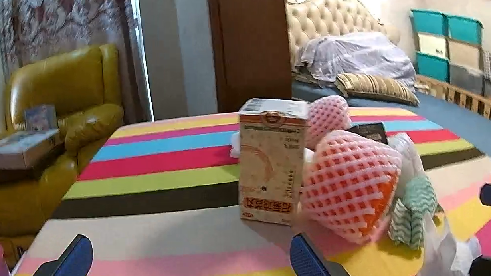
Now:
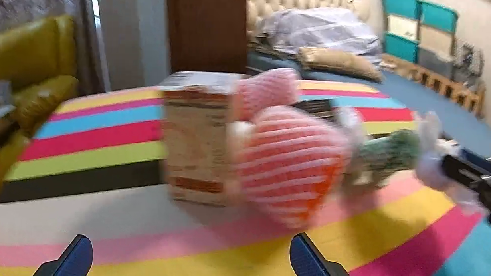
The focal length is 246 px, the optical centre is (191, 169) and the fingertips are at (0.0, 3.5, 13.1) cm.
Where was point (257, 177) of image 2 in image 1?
[322, 197]
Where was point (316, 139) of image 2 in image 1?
[372, 160]
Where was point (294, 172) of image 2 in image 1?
[355, 191]
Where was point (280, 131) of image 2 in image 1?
[342, 153]
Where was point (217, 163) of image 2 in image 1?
[288, 184]
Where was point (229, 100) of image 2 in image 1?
[302, 124]
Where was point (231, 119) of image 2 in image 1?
[303, 142]
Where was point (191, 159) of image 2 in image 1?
[263, 181]
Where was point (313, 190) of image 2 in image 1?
[370, 206]
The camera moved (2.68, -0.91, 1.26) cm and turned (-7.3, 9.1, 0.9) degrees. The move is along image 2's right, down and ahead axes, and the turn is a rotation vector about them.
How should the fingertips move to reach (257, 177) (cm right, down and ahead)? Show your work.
In image 1: (322, 197)
Lens distortion: too large to triangulate
Estimated depth ≈ 16.5 cm
Right of the camera = (x − centre x) × depth / focal length = (257 − 191) × 16.5 / 246 = 4.4 cm
Down from the camera = (y − centre y) × depth / focal length = (177 − 169) × 16.5 / 246 = 0.5 cm
From the fingertips = (right, down, depth) − fingertips = (4.4, 0.5, 16.5) − (0.0, 3.5, 13.1) = (4.4, -3.0, 3.4) cm
Between the fingers? no
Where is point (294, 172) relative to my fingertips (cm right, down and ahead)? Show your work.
In image 1: (355, 191)
Lens distortion: too large to triangulate
Estimated depth ≈ 14.9 cm
Right of the camera ≈ 6.6 cm
Down from the camera ≈ 0.2 cm
From the fingertips = (right, down, depth) − fingertips = (6.6, 0.2, 14.9) − (0.0, 3.5, 13.1) = (6.6, -3.3, 1.8) cm
Between the fingers? no
